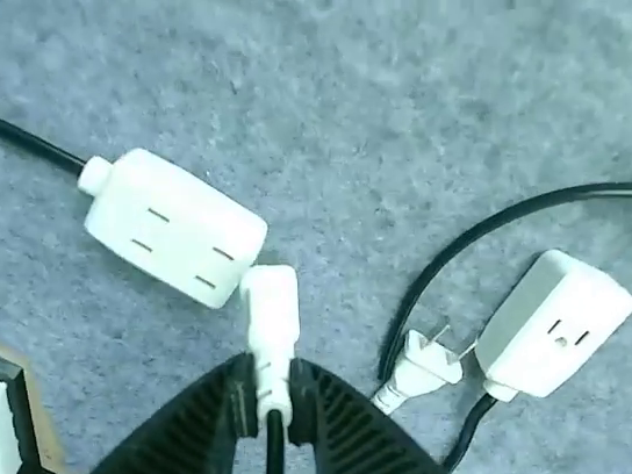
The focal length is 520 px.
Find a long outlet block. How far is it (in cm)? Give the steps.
Pixel: (174, 243)
Opposite edges: (136, 266), (193, 175)
Size in the image = sqrt((193 - 136)^2 + (266 - 175)^2) = 107 px
Real size: about 3.3 cm
Depth = focal length * real size / size in the image = 520 * 3.3 / 107 = 16.0 cm
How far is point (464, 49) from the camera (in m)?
0.150
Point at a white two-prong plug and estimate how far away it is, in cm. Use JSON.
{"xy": [271, 320], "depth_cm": 13.5}
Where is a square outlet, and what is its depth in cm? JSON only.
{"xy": [555, 324], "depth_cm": 17.0}
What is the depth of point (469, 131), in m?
0.161
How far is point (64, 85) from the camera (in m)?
0.154
